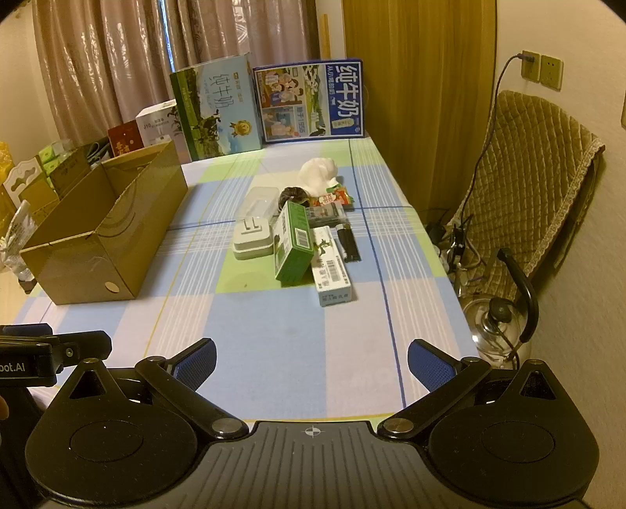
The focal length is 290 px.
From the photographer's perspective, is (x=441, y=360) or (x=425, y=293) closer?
(x=441, y=360)

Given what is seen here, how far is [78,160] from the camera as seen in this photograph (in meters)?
1.100

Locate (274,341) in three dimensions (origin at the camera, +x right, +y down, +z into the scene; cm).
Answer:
(-4.3, 8.1, 32.3)

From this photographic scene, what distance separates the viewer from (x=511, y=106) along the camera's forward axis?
0.586 m

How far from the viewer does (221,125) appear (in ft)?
2.246

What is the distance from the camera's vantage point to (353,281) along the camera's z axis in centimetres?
37.9

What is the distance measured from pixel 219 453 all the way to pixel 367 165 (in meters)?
0.649

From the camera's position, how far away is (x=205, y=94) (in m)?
0.615

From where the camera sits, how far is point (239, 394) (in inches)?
10.92

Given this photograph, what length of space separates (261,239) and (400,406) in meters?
0.291

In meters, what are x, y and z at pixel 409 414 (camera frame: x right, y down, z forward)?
(0.023, 0.034, 0.060)

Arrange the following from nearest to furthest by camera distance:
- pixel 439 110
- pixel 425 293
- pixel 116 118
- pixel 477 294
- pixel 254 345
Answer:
1. pixel 254 345
2. pixel 425 293
3. pixel 477 294
4. pixel 439 110
5. pixel 116 118

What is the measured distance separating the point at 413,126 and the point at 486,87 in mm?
321

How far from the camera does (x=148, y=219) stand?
440 mm

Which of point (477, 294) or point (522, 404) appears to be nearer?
point (522, 404)

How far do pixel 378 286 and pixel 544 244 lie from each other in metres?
0.523

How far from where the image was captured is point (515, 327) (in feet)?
1.375

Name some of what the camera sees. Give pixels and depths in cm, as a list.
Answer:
- long white box [333, 274]: 35.4 cm
- white plug adapter [253, 239]: 42.2 cm
- quilted chair [536, 188]: 56.2 cm
- metal kettle [497, 325]: 44.6 cm
- green carton [294, 247]: 34.3 cm
- black stick [349, 245]: 42.3 cm
